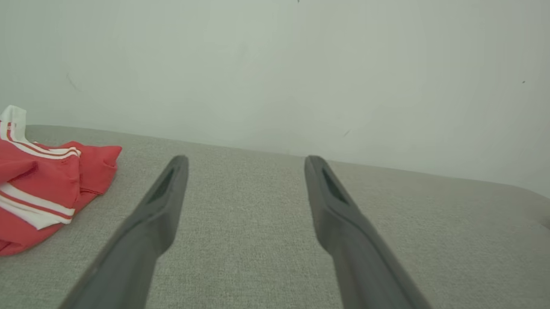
Input: Along the viewing direction, how far away is the point at 256,133?
Output: ~61.6 cm
Input: In this image, is the point at 500,301 over 20 cm away from the camera?
Output: Yes
Input: From where the camera sits, does the point at 97,275 lie nearer than the point at 282,4?
Output: Yes
Input: Given 100 cm, is the point at 90,78 nearer the camera than that?
Output: Yes
Input: Say the depth of the point at 470,157.
Output: ~75.7 cm
Input: What distance is the point at 286,202 from the camera at?
Output: ~34.1 cm
